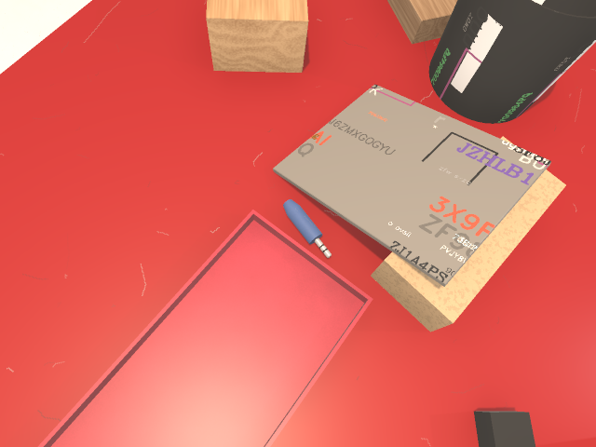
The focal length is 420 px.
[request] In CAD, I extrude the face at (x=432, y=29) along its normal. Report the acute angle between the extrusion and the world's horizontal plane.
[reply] 0°
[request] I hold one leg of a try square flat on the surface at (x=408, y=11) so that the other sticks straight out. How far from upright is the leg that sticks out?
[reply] 90°
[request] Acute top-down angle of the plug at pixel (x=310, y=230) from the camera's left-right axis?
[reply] 53°
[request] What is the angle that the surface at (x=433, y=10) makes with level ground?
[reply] 0°
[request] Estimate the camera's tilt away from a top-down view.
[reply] 23°
